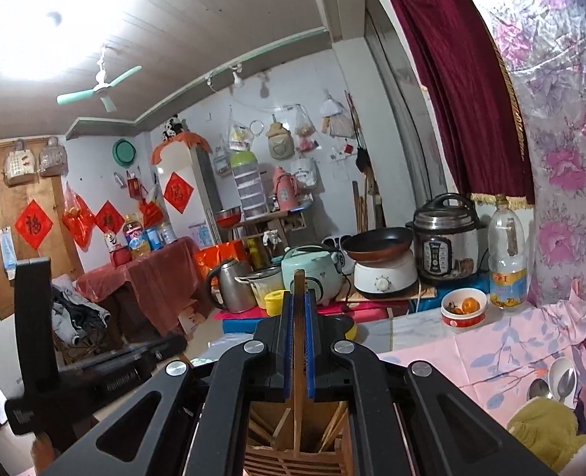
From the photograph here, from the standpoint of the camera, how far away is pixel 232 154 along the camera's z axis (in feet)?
7.923

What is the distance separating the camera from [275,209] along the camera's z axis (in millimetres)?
2199

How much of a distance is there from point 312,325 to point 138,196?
10.338ft

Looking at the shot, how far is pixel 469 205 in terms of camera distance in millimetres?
653

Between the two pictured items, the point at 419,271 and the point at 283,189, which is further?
the point at 283,189

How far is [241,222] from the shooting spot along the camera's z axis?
2.165 meters

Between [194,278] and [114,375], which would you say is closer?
[114,375]

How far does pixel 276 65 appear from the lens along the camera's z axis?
208.7 centimetres

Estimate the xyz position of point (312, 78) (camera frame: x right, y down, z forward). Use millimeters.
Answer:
(179, -1536, 2035)

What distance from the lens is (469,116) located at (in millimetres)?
588

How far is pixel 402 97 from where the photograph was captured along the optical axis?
1.711 meters

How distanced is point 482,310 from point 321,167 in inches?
80.17

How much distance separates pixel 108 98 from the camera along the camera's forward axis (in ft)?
3.416

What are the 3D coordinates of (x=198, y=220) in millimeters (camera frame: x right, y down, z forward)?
(-947, -170, 2359)

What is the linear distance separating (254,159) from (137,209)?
163.1 centimetres

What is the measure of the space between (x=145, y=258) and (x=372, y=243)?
4.994ft

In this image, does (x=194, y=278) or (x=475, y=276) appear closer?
(x=475, y=276)

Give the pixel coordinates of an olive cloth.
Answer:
[550, 429]

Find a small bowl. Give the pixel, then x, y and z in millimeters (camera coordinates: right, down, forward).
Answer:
(463, 308), at (406, 169, 476)
